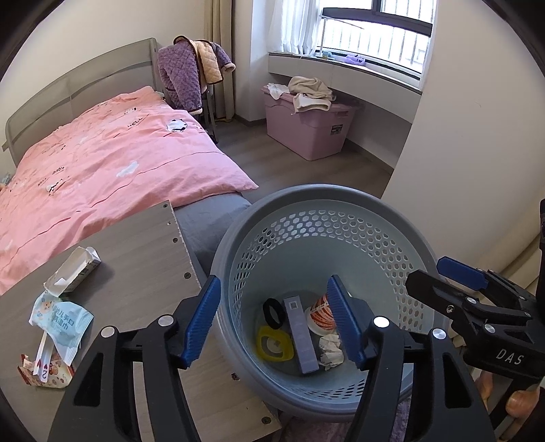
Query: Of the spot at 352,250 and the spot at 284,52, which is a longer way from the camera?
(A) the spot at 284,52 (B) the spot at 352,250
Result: A
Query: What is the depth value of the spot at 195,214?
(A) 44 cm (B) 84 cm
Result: A
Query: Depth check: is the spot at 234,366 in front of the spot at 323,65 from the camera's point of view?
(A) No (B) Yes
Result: B
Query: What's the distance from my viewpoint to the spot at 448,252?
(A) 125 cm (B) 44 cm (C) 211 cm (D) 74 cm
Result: D
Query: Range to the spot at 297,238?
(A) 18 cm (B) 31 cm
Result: B
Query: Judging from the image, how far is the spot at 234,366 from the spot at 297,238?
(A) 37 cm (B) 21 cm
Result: B
